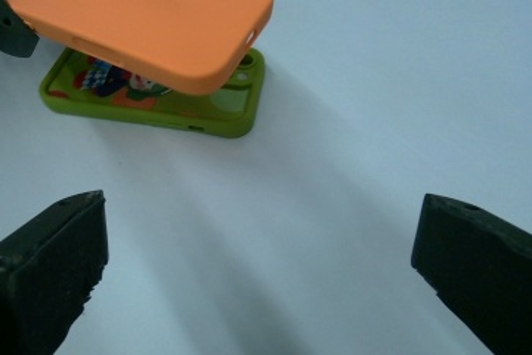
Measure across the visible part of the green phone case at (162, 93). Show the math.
Physical size ≈ 15.2 cm
Endpoints: (40, 93), (260, 93)
Apparent size = 260 − 40 = 220 px
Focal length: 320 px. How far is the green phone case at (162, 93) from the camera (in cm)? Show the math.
Depth = focal length × physical size ÷ apparent size = 320 × 15.2 ÷ 220 = 22.1 cm
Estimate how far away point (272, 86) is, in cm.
23.2
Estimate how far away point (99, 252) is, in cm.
8.1
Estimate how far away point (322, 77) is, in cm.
23.3
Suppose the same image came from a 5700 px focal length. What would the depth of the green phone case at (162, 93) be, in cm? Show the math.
Depth = focal length × physical size ÷ apparent size = 5700 × 15.2 ÷ 220 = 393.8 cm
